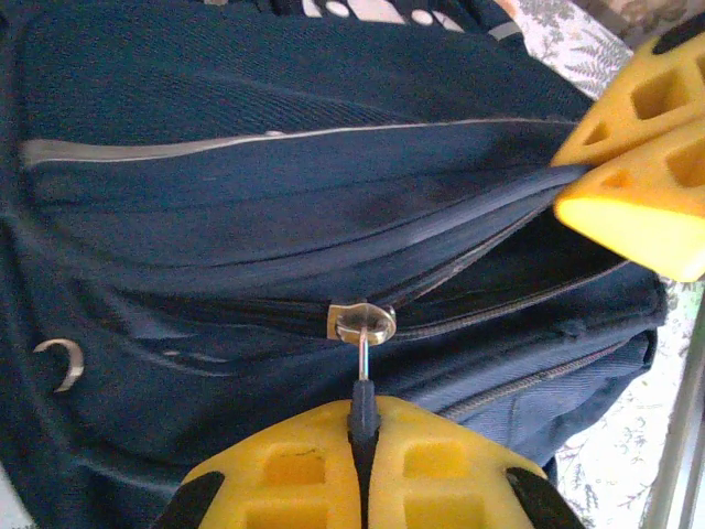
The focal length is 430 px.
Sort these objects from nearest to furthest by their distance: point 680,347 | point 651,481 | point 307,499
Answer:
point 307,499 → point 651,481 → point 680,347

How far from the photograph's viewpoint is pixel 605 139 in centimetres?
10.5

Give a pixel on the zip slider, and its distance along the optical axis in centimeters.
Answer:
[362,322], 8.3 centimeters

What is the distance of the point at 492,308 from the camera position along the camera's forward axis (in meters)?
0.108

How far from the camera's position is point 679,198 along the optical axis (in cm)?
9.1

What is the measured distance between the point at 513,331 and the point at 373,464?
0.213 ft

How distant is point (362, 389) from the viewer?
0.078 metres

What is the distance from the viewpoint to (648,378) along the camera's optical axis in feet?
1.098

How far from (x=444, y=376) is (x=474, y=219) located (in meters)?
0.038

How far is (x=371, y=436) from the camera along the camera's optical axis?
2.88 inches

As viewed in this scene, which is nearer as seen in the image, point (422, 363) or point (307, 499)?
point (307, 499)

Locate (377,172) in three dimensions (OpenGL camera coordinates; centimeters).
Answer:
(0.5, 2.4, -11.2)

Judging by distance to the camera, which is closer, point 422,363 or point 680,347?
point 422,363

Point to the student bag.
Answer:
(221, 165)

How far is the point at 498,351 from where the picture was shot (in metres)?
0.111

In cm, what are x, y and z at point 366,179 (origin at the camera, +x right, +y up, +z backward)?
(0.3, 2.2, -11.1)

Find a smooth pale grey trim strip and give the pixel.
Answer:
(141, 152)

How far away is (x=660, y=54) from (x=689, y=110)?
0.018m

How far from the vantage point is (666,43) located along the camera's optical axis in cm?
10.2
